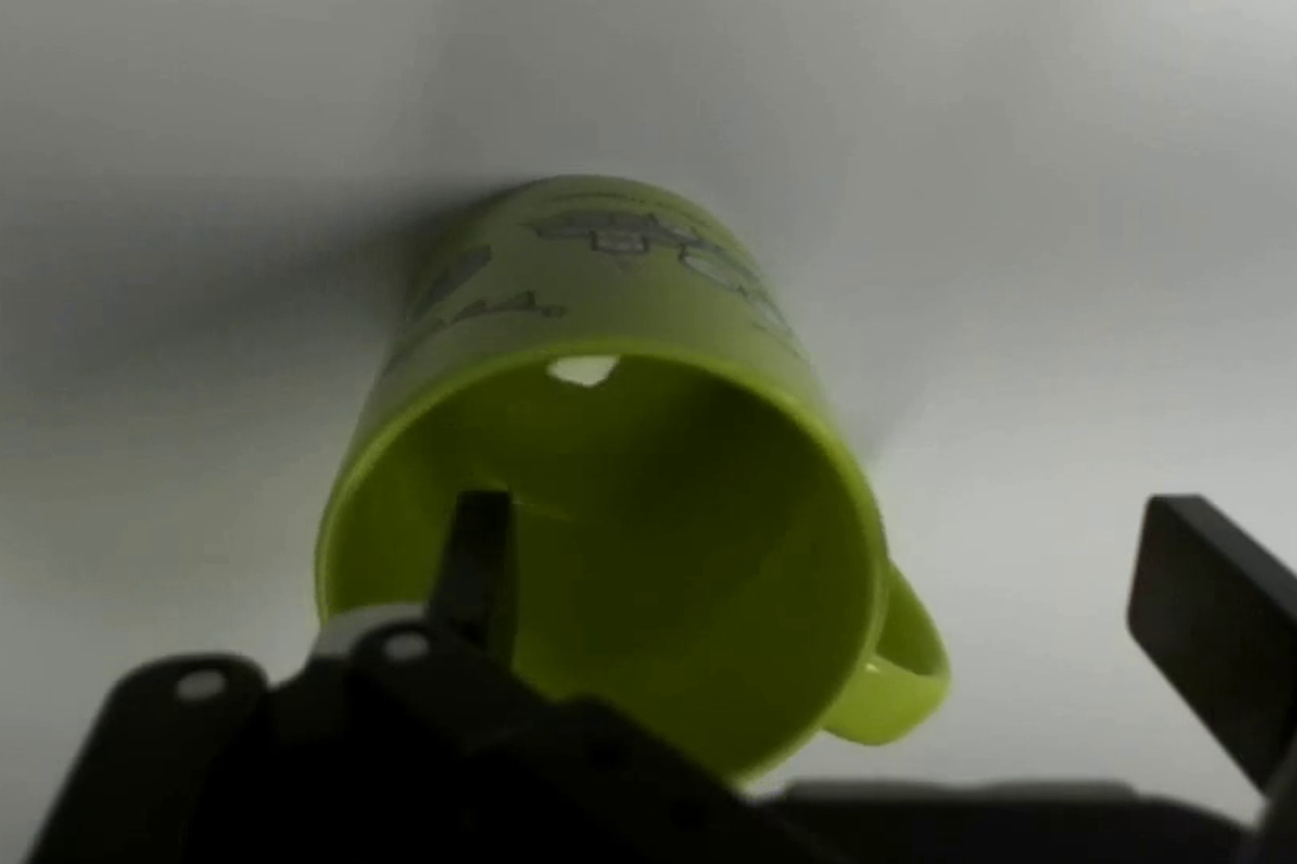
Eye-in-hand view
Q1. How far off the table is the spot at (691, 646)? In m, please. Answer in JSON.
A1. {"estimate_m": 0.061}

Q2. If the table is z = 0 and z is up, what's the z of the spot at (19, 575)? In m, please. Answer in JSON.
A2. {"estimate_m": 0.000}

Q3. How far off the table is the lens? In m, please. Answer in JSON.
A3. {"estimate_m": 0.239}

